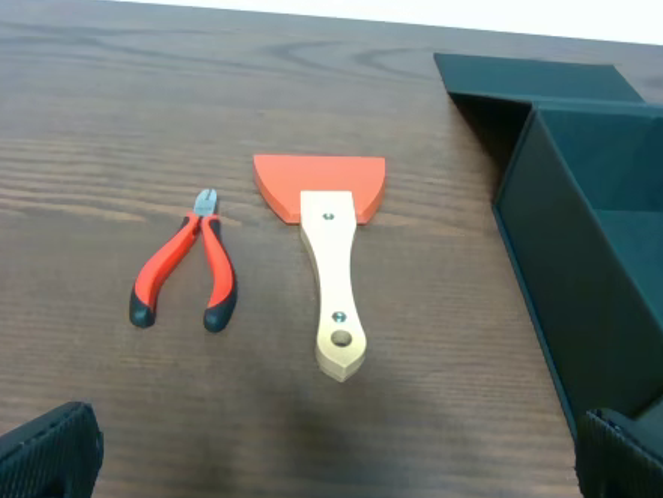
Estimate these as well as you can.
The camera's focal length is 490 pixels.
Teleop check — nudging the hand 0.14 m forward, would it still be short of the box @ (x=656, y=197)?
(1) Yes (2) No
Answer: 1
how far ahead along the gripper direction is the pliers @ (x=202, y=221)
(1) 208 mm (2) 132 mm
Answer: 1
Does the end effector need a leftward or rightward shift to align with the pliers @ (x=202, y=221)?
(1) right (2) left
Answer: 2
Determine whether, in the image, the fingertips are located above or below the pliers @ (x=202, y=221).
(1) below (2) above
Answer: 1
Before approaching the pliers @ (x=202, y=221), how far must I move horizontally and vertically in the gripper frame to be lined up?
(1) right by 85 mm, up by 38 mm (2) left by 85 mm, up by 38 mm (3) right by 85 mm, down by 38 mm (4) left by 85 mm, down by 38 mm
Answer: 4
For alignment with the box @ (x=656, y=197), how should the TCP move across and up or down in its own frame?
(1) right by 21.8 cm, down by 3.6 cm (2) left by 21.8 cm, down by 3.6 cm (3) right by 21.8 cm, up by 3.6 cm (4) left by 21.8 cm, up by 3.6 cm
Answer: 1
